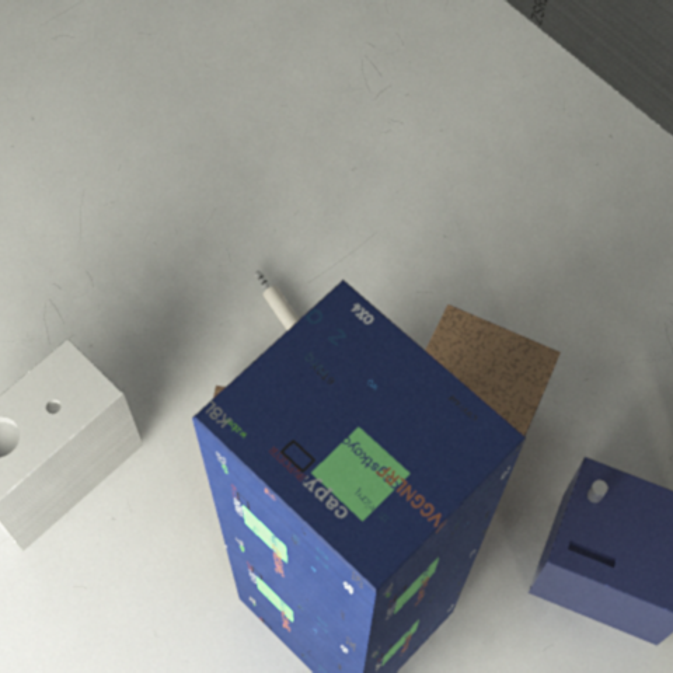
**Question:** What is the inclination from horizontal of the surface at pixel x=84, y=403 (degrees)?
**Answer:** 0 deg

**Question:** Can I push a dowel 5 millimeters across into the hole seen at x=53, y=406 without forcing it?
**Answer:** Yes

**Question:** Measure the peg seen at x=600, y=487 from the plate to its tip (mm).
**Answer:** 13 millimeters

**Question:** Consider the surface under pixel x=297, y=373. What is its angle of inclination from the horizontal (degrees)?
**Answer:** 0 deg

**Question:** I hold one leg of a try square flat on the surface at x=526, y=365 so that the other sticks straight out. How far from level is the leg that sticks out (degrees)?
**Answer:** 90 deg

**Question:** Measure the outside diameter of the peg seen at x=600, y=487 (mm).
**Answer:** 7 millimeters

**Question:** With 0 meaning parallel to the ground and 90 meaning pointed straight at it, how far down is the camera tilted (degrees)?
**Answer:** 65 deg

